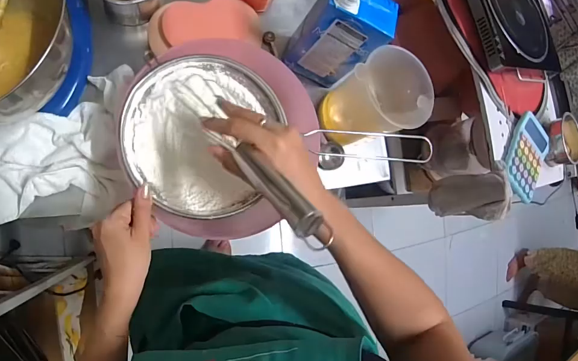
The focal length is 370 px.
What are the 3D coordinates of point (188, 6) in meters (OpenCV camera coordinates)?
(-0.143, -0.264, 0.503)

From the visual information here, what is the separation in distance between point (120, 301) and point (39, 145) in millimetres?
263

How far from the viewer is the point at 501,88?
0.668 m

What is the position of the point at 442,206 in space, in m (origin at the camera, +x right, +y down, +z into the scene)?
(0.337, 0.060, 0.755)

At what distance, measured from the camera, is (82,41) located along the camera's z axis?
467mm

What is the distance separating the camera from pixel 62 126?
0.439m

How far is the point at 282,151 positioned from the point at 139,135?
192 millimetres

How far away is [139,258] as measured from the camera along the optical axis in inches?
14.16

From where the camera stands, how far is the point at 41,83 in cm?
35.9

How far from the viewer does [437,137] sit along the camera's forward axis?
935 mm

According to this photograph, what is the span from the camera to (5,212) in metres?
0.419

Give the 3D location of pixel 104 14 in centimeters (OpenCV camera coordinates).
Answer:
(-28.3, -26.9, 49.4)

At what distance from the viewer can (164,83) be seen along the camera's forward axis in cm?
42.7

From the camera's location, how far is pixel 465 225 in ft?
4.894
